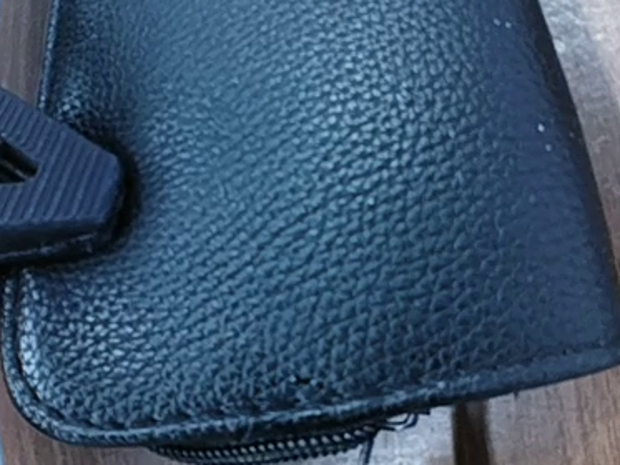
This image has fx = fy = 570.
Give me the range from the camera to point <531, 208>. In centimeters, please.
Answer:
7.8 centimeters
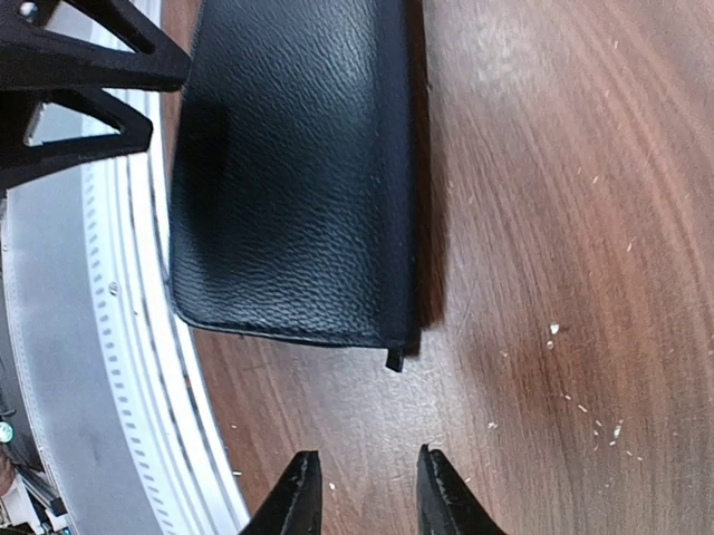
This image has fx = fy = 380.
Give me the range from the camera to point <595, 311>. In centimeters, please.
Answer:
11.6 centimeters
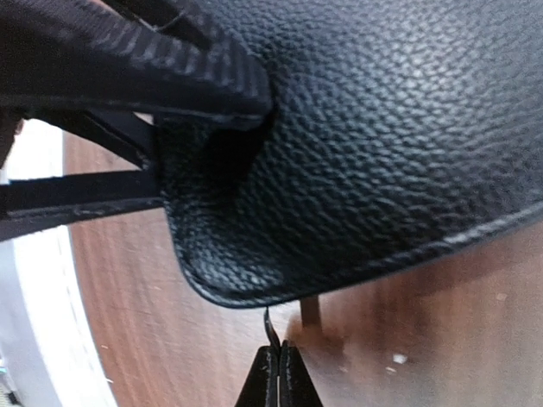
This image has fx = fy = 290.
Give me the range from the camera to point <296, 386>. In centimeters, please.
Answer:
6.6 centimeters
